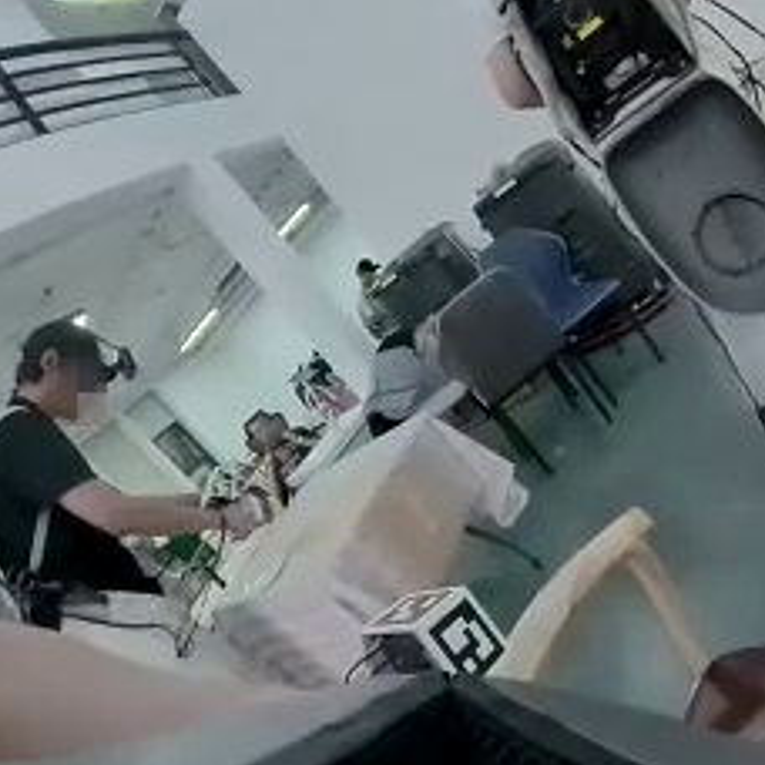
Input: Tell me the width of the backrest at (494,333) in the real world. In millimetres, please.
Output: 377 millimetres
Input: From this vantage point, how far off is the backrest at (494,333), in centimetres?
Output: 168.0 centimetres
